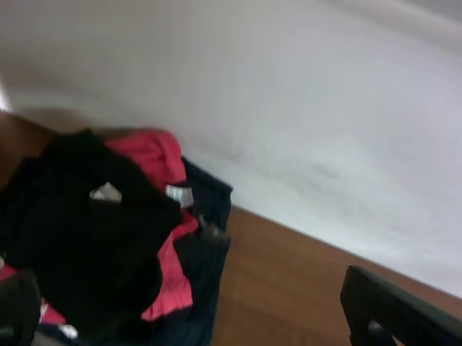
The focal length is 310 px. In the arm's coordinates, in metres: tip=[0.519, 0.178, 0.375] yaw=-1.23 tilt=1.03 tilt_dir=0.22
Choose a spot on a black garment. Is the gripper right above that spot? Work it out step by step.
Black garment: pixel (87, 241)
Where the gripper would land: below the image
Gap right in the image ≈ -0.063 m
Gap up in the image ≈ 0.087 m
Image right, in the arm's axes = (cos(yaw), sin(yaw)) = (cos(-1.23), sin(-1.23)) = (0.334, -0.942)
Image up, in the arm's axes = (-sin(yaw), cos(yaw)) = (0.942, 0.334)
Move = gap right × image right + gap up × image up = -0.063 × (0.334, -0.942) + 0.087 × (0.942, 0.334) = (0.061, 0.088) m
New position = tip + move = (0.519, 0.178) + (0.061, 0.088) = (0.580, 0.266) m
Distance to move = √(0.061² + 0.088²) = 0.107 m
Lined up (within 0.02 m)? 0.107 ≥ 0.02, so no
